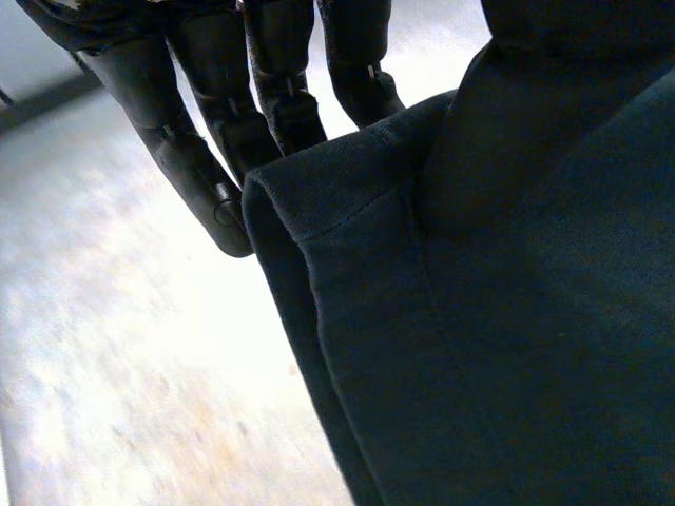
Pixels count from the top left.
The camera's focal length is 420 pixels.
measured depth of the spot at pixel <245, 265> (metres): 0.705
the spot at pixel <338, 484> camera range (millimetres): 519
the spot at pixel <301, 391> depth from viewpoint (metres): 0.586
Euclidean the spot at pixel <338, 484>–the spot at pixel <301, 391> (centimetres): 12.8
